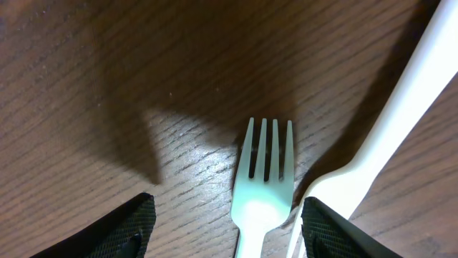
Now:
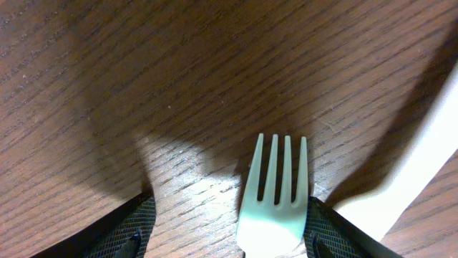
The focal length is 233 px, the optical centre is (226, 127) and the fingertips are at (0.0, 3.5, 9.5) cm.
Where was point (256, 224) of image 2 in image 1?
[249, 204]
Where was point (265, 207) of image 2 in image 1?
[255, 186]
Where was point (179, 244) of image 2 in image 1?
[179, 223]
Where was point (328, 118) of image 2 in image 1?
[311, 104]
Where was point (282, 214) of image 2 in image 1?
[271, 193]
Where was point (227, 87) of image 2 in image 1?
[221, 77]
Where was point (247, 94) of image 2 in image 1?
[239, 82]
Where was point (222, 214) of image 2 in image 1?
[217, 194]
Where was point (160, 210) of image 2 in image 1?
[162, 190]
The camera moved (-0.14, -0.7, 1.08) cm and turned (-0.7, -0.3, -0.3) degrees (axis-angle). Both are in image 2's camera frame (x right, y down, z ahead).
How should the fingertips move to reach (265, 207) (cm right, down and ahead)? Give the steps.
Same point in image 1: (255, 186)
Lens distortion: small
Corrected for the turn = (255, 186) rotated by (0.7, 0.3, 0.3) degrees = (256, 183)
Disparity in y = 183 - 207 = -24 px
Pixels from centre = 183 - 127 = 56 px
Depth = (focal length · move down - pixels from centre · move ahead) / disparity = (233 · (-0.7) - 56 · 1.08) / (-24) = (-163.1 - 60.48) / (-24) = -223.58 / (-24) = 9.3 cm
Right of the camera = (x - centre x) · depth / focal length = (265 - 226) · 9.3 / 233 = 1.6 cm
Down from the camera = (y - centre y) · depth / focal length = (207 - 127) · 9.3 / 233 = 3.2 cm
Offset = (right, down, depth) - fingertips = (1.6, 3.2, 9.3) - (0.0, 3.5, 9.5) = (1.6, -0.3, -0.2) cm
Between the fingers? yes
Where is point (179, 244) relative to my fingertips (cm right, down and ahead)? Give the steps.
Same point in image 1: (179, 223)
Lens distortion: small
Corrected for the turn = (179, 223) rotated by (0.7, 0.3, 0.3) degrees = (180, 219)
Disparity in y = 219 - 244 = -25 px
Pixels from centre = 219 - 127 = 92 px
Depth = (focal length · move down - pixels from centre · move ahead) / disparity = (233 · (-0.7) - 92 · 1.08) / (-25) = (-163.1 - 99.36) / (-25) = -262.46 / (-25) = 10.5 cm
Right of the camera = (x - centre x) · depth / focal length = (179 - 226) · 10.5 / 233 = -2.1 cm
Down from the camera = (y - centre y) · depth / focal length = (244 - 127) · 10.5 / 233 = 5.3 cm
Offset = (right, down, depth) - fingertips = (-2.1, 5.3, 10.5) - (0.0, 3.5, 9.5) = (-2.1, 1.8, 1.0) cm
Between the fingers? no
